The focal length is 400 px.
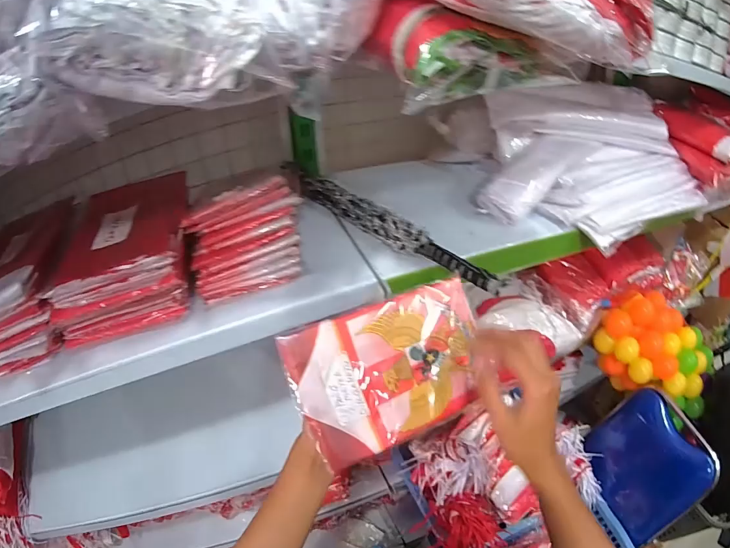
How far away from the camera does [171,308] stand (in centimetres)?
44.4

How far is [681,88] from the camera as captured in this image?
2.707ft

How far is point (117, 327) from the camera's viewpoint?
428 millimetres

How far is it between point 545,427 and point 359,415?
172 mm

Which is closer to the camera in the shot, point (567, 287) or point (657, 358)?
point (657, 358)

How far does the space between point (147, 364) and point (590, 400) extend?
58.38 inches

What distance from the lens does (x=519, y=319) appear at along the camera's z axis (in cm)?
75.3

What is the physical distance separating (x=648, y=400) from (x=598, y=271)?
33.8 cm

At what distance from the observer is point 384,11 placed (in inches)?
9.85

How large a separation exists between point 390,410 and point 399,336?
0.07 meters

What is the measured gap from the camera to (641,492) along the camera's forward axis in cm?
85.6

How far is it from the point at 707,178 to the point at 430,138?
692 millimetres

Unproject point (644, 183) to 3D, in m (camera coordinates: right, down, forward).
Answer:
(0.550, -0.193, 0.644)

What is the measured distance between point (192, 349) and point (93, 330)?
140mm

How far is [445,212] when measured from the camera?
63.8 cm

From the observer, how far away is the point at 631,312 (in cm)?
72.2

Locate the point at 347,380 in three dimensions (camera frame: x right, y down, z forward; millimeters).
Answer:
(-17, 100, 369)

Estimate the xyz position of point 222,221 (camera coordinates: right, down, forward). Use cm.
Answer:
(-17.7, -6.7, 47.3)

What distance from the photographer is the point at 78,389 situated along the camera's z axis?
16.92 inches
